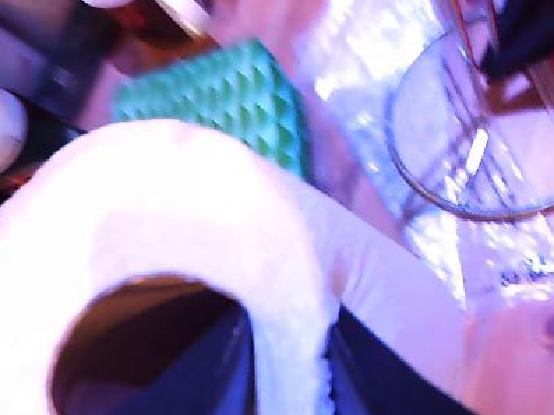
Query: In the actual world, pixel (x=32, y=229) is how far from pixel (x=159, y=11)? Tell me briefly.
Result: About 34.5cm, straight-line.
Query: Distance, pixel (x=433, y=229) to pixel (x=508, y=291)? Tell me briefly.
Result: Approximately 5.4cm.
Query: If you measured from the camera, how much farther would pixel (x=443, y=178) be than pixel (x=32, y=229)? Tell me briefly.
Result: My estimate is 26.3cm.
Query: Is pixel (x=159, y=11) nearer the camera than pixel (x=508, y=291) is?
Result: No
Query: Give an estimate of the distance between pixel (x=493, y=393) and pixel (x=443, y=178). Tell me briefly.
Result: About 12.5cm, straight-line.
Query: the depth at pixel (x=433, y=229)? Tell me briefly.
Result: 38.3cm, roughly.
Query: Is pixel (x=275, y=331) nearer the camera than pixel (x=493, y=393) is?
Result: Yes
